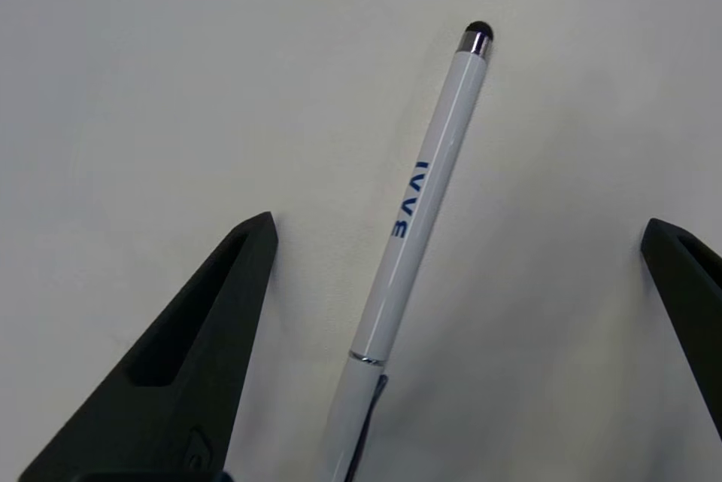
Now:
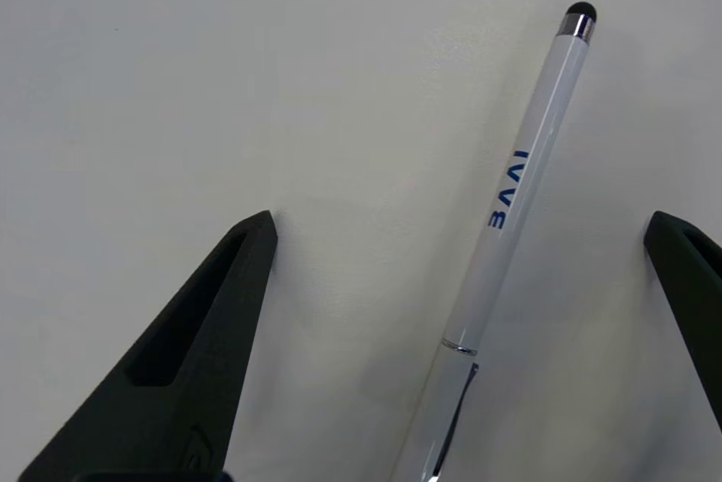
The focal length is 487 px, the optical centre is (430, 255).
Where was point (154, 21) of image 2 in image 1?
[117, 86]
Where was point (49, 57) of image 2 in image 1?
[24, 118]
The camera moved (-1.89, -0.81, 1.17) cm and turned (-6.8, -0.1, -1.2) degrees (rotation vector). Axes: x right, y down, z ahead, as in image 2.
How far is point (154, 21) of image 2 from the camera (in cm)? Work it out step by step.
Same point in image 1: (117, 86)
Lens distortion: small
With the camera's turn undone = (117, 86) rotated by (6.8, 0.1, 1.2) degrees = (107, 11)
Parallax in x = 107 - 154 = -47 px
Pixels from centre = 107 - 430 = -323 px
Depth = (focal length × move right - pixels from centre × move ahead) / parallax = (487 × (-1.89) - (-323) × 1.17) / (-47) = (-920.43 - (-377.91)) / (-47) = -542.52 / (-47) = 11.5 cm
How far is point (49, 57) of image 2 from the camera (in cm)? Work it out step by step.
Same point in image 1: (24, 118)
Lens distortion: small
With the camera's turn undone = (24, 118) rotated by (6.8, 0.1, 1.2) degrees = (12, 44)
Parallax in x = 12 - 49 = -37 px
Pixels from centre = 12 - 430 = -418 px
Depth = (focal length × move right - pixels from centre × move ahead) / parallax = (487 × (-1.89) - (-418) × 1.17) / (-37) = (-920.43 - (-489.06)) / (-37) = -431.37 / (-37) = 11.7 cm
